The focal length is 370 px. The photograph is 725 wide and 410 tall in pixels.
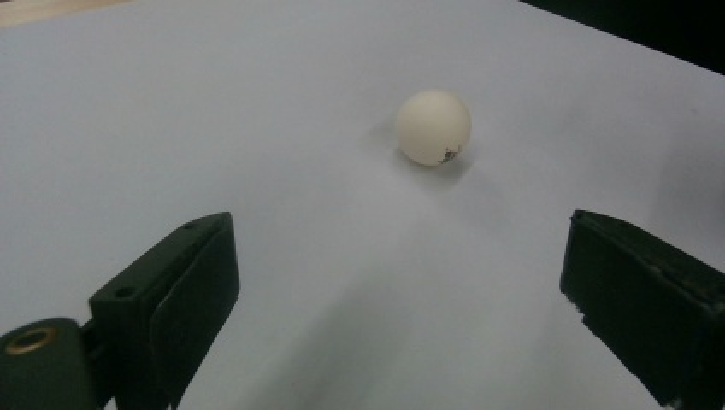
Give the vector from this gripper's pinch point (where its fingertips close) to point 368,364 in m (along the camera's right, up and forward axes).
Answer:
(-0.008, -0.052, 0.024)

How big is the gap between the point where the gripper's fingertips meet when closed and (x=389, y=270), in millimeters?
55

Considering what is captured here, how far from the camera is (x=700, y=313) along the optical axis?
53mm

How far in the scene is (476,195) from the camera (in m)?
0.199

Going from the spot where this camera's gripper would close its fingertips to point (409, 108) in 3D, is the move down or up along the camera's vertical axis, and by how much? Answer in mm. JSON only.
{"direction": "up", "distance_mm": 57}

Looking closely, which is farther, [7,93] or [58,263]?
[7,93]

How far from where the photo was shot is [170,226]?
0.550ft

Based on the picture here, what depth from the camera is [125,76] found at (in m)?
0.235

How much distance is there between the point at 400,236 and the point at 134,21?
0.265 meters

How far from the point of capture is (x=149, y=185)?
181mm

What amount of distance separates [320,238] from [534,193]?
121 mm

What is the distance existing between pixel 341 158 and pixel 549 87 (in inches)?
7.11

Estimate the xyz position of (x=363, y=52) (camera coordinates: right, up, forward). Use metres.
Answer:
(0.000, 0.119, 0.288)

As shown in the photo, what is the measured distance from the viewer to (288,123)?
0.729 feet

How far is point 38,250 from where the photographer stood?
0.502ft

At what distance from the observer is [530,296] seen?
0.163 meters

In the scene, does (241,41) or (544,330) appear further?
(241,41)

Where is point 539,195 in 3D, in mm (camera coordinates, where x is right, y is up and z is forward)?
(97, 5, 204)

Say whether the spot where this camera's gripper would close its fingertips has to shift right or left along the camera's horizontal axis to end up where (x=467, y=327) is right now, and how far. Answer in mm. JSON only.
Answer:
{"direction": "right", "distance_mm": 33}

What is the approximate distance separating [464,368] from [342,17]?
11.56 inches

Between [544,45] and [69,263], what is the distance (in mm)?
370

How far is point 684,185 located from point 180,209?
0.931 feet

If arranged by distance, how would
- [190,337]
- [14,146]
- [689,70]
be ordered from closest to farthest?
[190,337] → [14,146] → [689,70]

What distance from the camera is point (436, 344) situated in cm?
14.5

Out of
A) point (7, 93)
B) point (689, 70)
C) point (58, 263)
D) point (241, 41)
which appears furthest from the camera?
point (689, 70)

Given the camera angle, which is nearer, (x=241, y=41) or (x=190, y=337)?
(x=190, y=337)

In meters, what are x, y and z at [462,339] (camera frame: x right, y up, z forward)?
(0.040, -0.053, 0.147)
